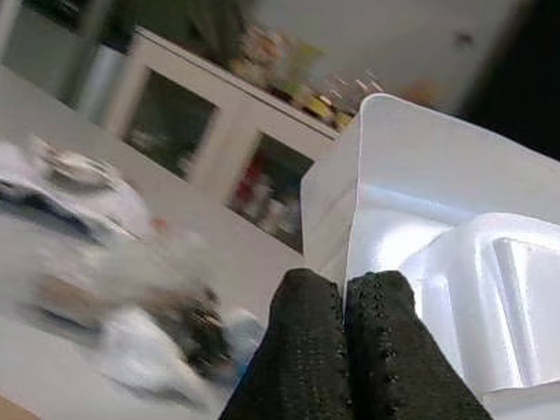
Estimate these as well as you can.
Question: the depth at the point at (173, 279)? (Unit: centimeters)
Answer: In camera coordinates, the point at (173, 279) has a depth of 41.2 cm.

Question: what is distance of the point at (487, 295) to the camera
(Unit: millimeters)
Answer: In this image, the depth of the point at (487, 295) is roughly 116 mm.

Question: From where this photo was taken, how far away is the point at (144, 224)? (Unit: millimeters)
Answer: In this image, the depth of the point at (144, 224) is roughly 594 mm.

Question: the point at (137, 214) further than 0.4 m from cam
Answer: yes

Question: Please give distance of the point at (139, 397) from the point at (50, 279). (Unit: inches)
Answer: In the real scene, the point at (139, 397) and the point at (50, 279) are separated by 4.0 in, point to point.

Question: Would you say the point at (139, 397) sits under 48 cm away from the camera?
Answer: yes

